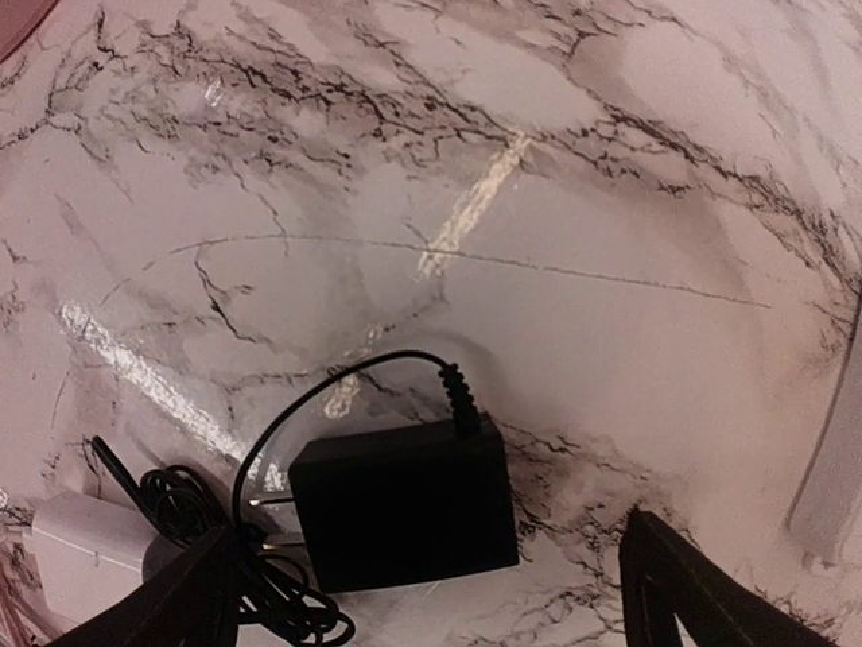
**Question:** Which side edge of the image is the white adapter at x=90, y=545 not nearer to than the black plug adapter at x=402, y=506, left or right?
**Answer:** Right.

**Question:** Measuring x from the photo's centre, increasing to the left, is the white adapter at x=90, y=545's horizontal error positive or negative?
**Answer:** Positive.

